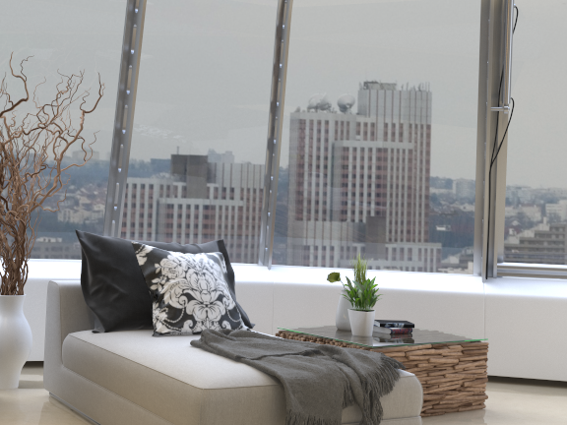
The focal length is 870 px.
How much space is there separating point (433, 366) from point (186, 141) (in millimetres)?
2643

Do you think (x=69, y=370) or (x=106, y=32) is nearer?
(x=69, y=370)

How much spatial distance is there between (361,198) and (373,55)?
3.69ft

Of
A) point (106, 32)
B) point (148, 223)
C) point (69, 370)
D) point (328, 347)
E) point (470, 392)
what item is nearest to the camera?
point (328, 347)

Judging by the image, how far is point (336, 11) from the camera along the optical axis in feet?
21.7

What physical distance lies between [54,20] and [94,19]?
290 mm

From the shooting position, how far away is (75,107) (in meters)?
6.33

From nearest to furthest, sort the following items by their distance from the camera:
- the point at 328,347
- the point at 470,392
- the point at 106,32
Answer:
1. the point at 328,347
2. the point at 470,392
3. the point at 106,32

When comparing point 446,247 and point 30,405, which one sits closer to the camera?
point 30,405

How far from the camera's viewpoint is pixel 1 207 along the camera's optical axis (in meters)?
5.40

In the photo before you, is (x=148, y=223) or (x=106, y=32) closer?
(x=106, y=32)

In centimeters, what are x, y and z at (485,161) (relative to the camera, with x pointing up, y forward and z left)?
(37, 641, -145)

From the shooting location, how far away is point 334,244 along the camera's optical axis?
710cm

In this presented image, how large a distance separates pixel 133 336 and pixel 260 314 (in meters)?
2.15

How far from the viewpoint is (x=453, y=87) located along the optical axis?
6.60m

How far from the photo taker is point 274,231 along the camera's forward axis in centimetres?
717

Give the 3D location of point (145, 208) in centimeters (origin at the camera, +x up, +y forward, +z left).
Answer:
(3, 675, 108)

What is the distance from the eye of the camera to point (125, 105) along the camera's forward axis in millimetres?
6376

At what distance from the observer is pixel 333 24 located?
663 centimetres

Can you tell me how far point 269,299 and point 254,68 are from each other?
70.2 inches

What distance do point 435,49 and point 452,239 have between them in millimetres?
1477

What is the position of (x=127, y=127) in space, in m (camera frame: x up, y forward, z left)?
(0.62, 6.28, 1.14)

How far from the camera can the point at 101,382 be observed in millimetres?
4391
